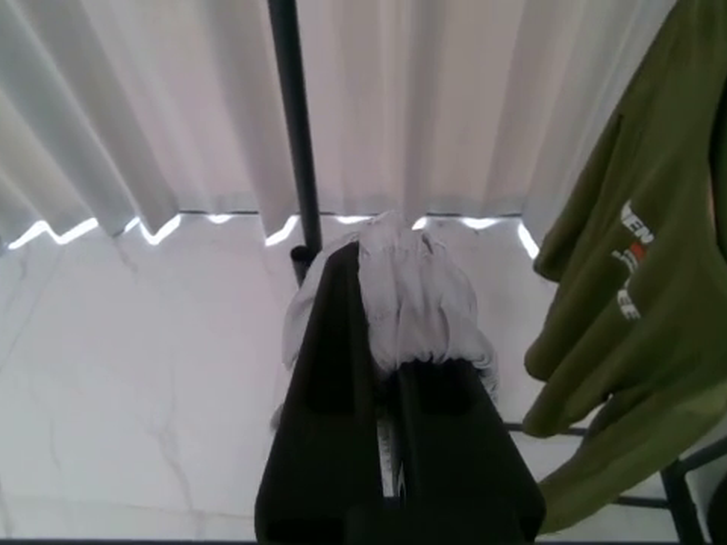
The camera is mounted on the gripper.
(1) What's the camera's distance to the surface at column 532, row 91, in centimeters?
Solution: 118.1
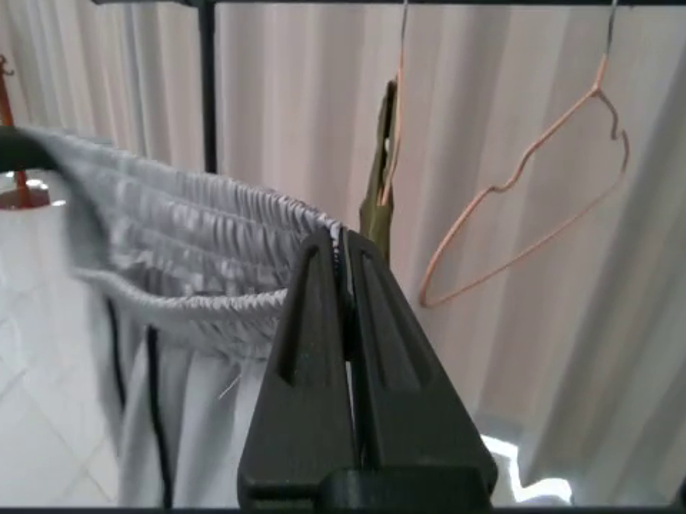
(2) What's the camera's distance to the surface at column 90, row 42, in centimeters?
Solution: 194.2
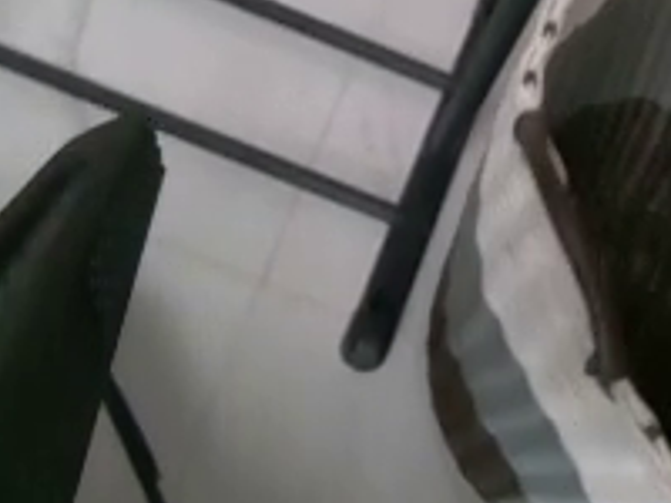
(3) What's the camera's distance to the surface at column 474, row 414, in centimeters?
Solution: 81.2
